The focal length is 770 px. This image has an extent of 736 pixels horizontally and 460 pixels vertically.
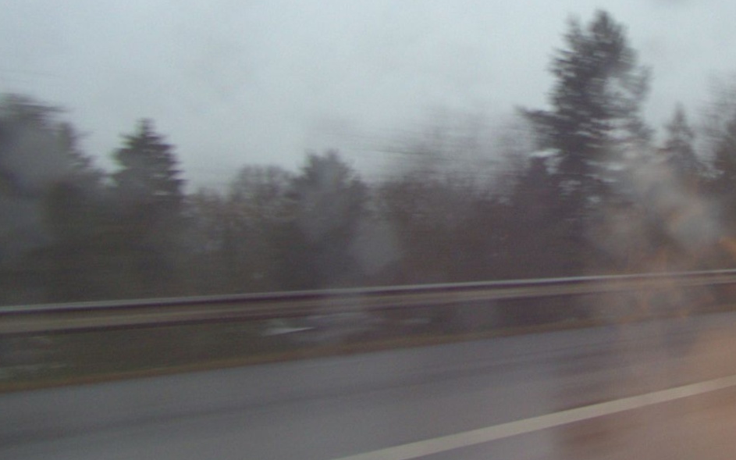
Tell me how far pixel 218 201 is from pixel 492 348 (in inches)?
266

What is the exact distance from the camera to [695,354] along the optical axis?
871cm

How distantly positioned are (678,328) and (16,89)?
38831 millimetres

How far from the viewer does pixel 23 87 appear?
42.4 m

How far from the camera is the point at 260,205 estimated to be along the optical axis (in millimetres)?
14704

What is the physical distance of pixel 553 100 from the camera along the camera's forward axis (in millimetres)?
53404

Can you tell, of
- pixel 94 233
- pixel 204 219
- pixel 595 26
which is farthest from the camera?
pixel 94 233

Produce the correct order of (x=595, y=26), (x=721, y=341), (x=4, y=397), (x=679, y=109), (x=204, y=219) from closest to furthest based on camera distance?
(x=595, y=26) → (x=721, y=341) → (x=204, y=219) → (x=4, y=397) → (x=679, y=109)

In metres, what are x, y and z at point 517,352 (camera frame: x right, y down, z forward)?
(1.83, 1.43, 9.25)

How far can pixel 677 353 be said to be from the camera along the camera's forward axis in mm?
8785

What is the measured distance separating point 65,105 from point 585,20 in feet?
153

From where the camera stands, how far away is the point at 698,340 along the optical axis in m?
9.82

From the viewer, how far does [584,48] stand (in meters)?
2.25

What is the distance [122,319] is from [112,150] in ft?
263

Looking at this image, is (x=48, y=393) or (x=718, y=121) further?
(x=48, y=393)

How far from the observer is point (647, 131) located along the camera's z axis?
51.5 metres

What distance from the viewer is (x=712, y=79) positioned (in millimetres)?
34598

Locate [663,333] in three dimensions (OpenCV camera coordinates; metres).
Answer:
(4.26, 1.45, 10.64)

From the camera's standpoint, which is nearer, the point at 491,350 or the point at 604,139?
the point at 491,350

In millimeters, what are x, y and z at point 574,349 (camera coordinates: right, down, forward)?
(2580, 1438, 9391)

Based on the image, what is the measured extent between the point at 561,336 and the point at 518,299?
1.49 m

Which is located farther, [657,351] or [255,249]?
[255,249]

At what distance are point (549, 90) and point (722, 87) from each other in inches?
791
